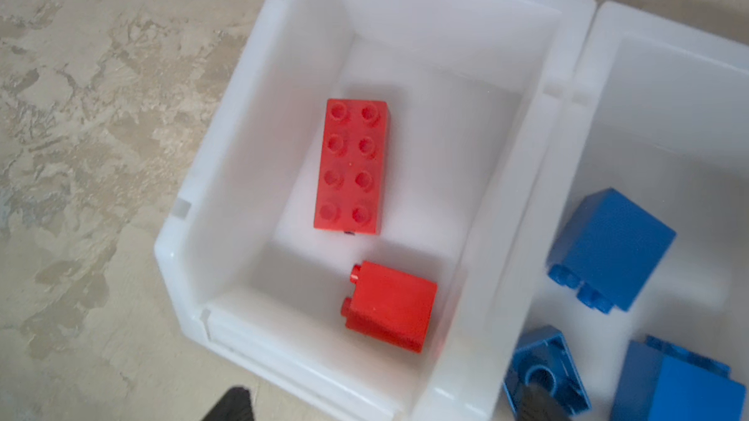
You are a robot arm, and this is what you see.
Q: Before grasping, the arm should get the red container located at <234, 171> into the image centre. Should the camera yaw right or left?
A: Left.
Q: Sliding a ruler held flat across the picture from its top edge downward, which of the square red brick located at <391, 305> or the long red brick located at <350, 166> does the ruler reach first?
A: The long red brick.
